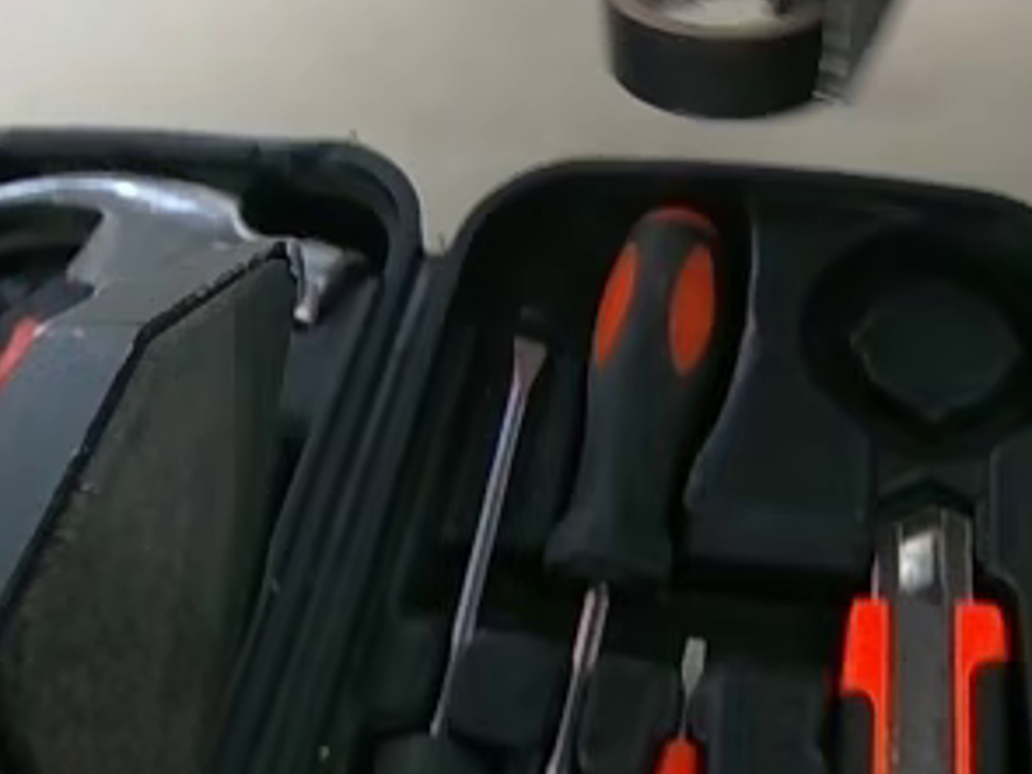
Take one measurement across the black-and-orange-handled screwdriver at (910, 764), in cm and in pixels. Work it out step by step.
Actual size: about 2.4 cm
Endpoints: (841, 762), (988, 768)
Size in pixels = sqrt((988 - 841)^2 + (768 - 762)^2) = 147 px
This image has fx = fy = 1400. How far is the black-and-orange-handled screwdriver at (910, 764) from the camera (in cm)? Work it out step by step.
Distance = focal length * actual size / size in pixels = 1400 * 2.4 / 147 = 22.9 cm
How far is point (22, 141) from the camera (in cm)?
32.0
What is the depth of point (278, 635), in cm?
23.3
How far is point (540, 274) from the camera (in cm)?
28.6
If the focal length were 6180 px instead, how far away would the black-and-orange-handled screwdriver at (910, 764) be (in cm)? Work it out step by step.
Distance = focal length * actual size / size in pixels = 6180 * 2.4 / 147 = 100.9 cm
